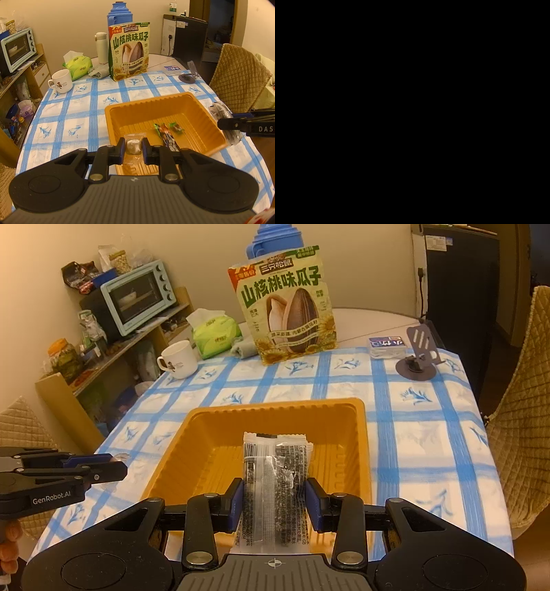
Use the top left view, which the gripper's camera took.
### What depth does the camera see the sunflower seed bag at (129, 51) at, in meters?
about 0.502 m

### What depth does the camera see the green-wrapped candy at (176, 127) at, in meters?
about 0.351 m

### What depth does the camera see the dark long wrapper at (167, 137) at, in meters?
about 0.315 m

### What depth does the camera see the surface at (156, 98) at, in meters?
about 0.367 m

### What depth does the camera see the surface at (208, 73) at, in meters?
about 2.432 m

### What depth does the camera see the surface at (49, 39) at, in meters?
about 0.933 m

